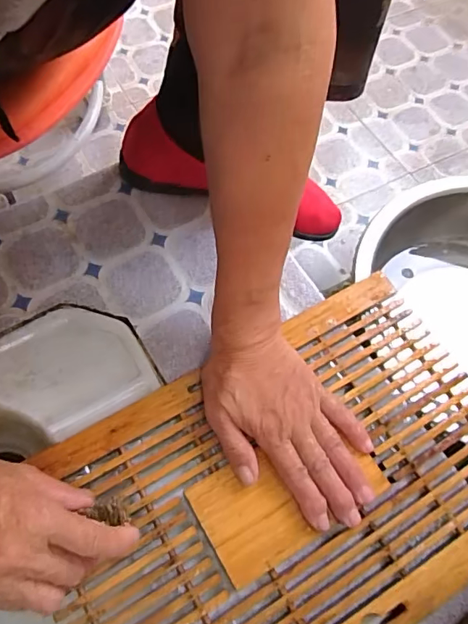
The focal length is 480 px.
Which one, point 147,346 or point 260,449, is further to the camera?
point 147,346

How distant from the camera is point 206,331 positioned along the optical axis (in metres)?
0.454

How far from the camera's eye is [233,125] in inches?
12.01

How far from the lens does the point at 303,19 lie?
266mm

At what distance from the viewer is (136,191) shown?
510 millimetres

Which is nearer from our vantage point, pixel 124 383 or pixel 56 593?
pixel 56 593

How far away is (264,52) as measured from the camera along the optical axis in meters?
0.272

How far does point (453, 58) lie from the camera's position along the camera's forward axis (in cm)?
86.9

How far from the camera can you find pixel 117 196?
19.91 inches

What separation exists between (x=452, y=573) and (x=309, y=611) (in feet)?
0.363

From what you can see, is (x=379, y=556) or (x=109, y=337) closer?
(x=379, y=556)

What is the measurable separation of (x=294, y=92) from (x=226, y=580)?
1.118 feet

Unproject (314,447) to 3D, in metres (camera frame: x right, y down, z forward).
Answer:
(0.060, 0.107, 0.385)

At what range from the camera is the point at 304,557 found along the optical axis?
374 millimetres

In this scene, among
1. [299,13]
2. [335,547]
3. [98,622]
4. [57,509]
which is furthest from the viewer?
[335,547]

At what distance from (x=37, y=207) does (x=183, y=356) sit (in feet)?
0.734

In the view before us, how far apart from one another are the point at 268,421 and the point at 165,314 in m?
0.145

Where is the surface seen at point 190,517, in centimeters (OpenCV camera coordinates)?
(-3.7, 16.3, 37.4)

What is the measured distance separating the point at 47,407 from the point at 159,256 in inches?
7.19

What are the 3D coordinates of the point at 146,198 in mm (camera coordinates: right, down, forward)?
(-98, -123, 510)

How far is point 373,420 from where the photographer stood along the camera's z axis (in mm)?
431

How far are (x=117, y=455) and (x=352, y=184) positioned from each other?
0.516 meters

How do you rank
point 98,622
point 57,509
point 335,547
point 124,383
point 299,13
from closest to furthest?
point 299,13
point 57,509
point 98,622
point 335,547
point 124,383
